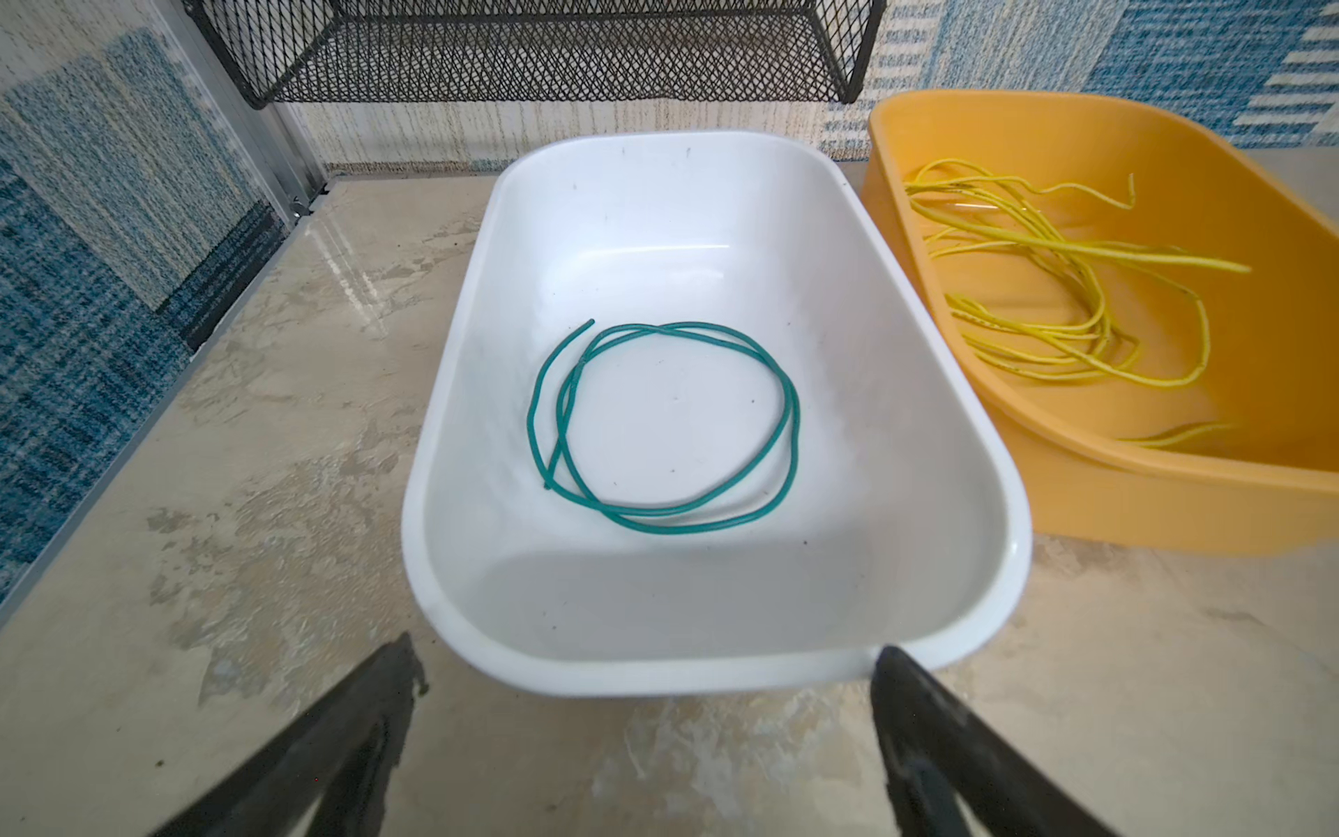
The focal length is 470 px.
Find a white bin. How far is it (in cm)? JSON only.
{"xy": [718, 224], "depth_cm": 27.3}
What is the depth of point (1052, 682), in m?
0.15
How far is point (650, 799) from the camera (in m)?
0.14
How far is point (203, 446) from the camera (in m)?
0.22
